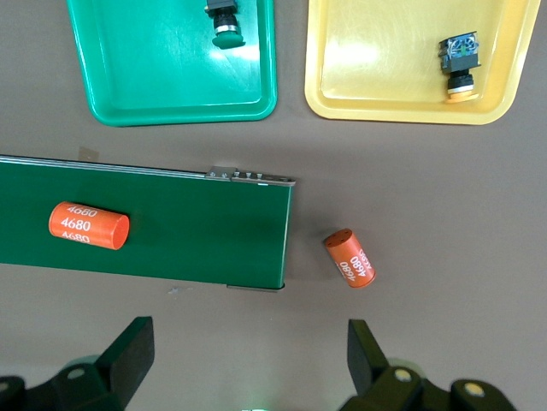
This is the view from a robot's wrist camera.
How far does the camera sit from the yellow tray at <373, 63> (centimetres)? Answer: It's about 43.1 cm away.
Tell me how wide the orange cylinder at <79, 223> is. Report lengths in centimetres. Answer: Best guess: 4.6 cm.
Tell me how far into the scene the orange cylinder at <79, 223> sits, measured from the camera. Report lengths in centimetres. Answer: Somewhere near 41.8 cm.
